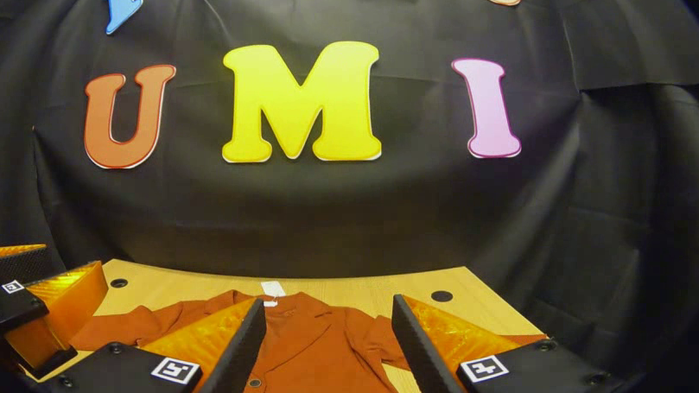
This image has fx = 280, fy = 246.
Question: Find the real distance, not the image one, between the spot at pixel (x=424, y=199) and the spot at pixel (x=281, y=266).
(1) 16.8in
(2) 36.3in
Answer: 1

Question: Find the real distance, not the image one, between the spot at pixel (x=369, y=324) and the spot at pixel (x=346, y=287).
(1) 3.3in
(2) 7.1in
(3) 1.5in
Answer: 2

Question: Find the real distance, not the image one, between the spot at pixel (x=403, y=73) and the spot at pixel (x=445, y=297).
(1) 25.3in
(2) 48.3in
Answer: 1

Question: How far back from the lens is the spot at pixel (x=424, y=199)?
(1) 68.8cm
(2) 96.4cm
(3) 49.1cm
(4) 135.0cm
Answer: 1

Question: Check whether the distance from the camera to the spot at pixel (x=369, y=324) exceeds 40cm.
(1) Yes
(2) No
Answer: 1

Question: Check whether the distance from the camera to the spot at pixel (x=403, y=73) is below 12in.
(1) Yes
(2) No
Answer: 2

